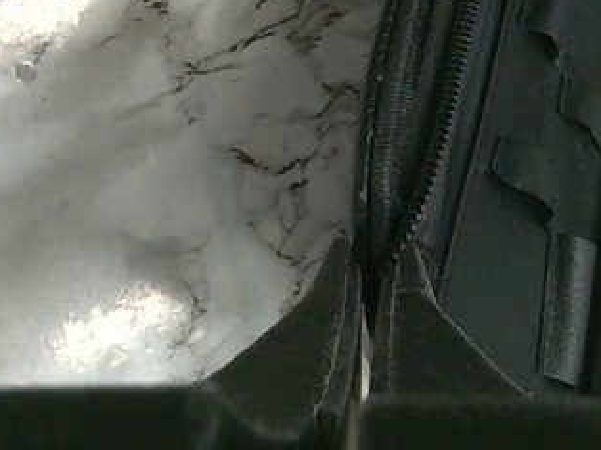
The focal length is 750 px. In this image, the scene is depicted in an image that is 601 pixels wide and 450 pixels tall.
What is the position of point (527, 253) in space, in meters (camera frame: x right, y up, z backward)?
(0.079, -0.010, -0.256)

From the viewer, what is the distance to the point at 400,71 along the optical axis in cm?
13.9

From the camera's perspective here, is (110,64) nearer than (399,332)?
No

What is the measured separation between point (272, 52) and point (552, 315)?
0.433 feet

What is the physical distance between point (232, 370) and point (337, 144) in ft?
0.546

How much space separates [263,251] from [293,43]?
66mm

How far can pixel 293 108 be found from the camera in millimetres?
239

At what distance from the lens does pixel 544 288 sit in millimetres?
258

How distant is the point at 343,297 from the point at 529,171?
0.165m

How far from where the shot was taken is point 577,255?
267 mm

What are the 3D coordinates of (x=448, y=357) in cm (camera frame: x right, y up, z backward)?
(1.8, -1.6, -8.9)

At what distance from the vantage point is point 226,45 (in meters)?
0.224

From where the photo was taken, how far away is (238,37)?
0.742 feet

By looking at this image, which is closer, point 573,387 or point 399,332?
point 399,332

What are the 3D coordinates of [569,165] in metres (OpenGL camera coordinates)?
(0.101, 0.022, -0.271)

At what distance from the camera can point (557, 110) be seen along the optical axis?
0.886 feet

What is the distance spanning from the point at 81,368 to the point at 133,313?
19 millimetres

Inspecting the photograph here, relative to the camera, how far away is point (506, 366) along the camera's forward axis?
0.808ft

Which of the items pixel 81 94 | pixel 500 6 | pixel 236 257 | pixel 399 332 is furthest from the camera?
pixel 500 6

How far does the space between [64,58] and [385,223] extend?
0.356 feet

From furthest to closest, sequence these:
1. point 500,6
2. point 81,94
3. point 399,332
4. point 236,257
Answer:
point 500,6, point 236,257, point 81,94, point 399,332

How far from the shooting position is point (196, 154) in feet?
0.727
